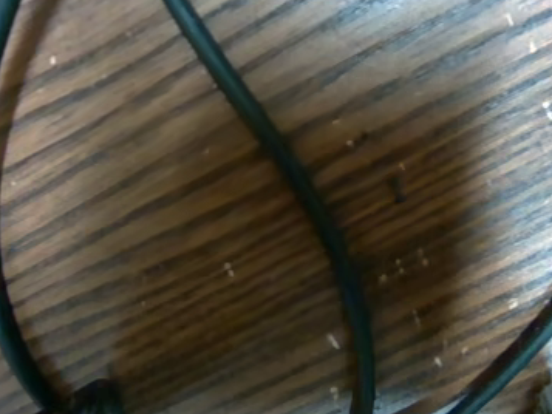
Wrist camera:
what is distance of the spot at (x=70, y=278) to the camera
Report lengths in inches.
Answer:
3.7in.
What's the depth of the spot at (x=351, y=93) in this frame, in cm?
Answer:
8.0cm.
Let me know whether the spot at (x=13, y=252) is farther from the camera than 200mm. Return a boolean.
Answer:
False
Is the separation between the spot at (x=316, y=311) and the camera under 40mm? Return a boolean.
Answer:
False
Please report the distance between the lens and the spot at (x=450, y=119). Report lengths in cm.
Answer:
7.8cm.
